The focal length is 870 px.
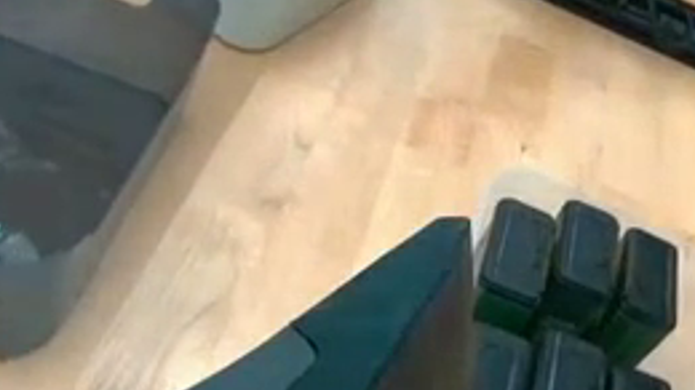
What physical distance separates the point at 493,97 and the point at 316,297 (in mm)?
222

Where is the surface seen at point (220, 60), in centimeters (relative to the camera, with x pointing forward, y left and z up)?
(55.6, 7.6, 8.4)

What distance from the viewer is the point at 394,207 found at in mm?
518

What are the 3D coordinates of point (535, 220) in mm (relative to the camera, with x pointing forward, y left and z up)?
(420, -93, -13)

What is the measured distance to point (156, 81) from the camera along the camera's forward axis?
51.3cm

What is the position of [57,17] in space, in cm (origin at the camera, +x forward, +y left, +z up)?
(50.2, 15.3, 9.7)

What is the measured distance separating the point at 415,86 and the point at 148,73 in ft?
0.578

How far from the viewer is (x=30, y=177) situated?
0.463 m

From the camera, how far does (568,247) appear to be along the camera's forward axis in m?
0.412

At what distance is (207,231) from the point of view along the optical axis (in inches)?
18.60

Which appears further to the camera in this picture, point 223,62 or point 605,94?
point 605,94

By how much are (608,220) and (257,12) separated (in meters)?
0.247

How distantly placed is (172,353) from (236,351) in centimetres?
2.8

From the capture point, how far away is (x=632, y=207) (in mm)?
576

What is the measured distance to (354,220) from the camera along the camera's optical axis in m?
0.504

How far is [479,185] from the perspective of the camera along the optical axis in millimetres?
549

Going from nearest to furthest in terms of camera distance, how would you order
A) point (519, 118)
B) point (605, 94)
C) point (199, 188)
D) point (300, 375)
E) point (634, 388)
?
point (300, 375)
point (634, 388)
point (199, 188)
point (519, 118)
point (605, 94)

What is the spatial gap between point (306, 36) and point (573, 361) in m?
0.314

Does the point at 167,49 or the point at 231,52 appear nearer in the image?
the point at 167,49

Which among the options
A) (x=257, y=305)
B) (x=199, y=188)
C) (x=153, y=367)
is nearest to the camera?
(x=153, y=367)

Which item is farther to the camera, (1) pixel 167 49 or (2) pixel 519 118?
(2) pixel 519 118

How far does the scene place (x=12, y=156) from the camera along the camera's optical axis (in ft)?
1.536

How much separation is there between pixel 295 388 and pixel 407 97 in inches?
20.66
